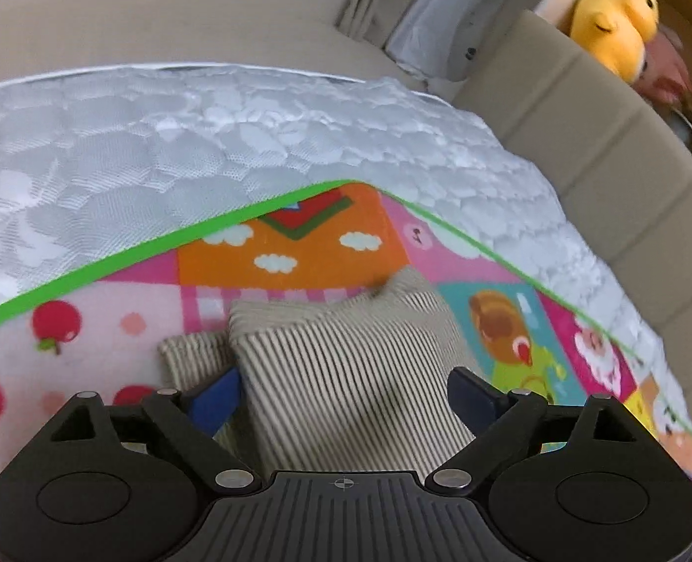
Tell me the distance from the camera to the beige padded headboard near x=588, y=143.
63.5 centimeters
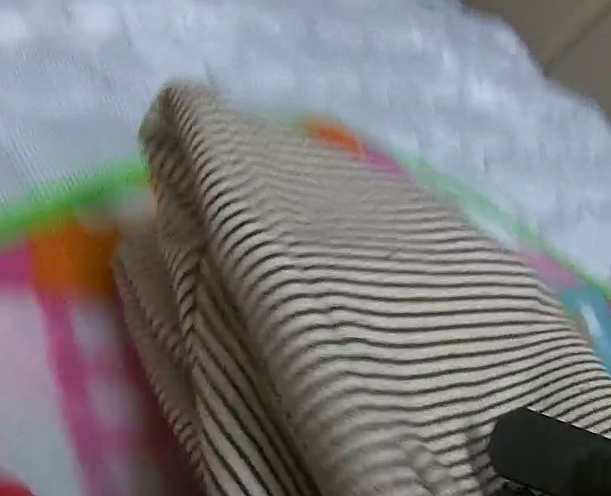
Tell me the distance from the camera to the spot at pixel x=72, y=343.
18.6 centimeters
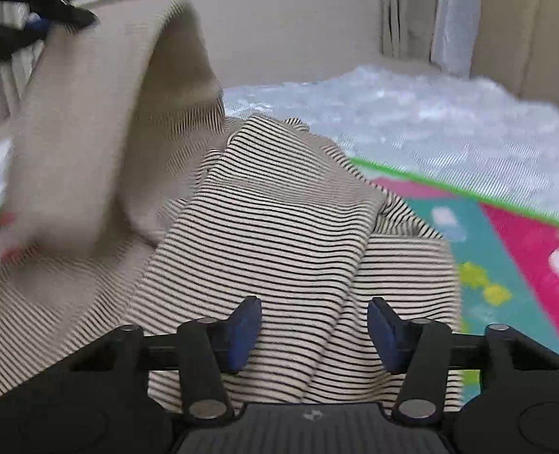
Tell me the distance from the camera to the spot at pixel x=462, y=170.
34.9 centimeters
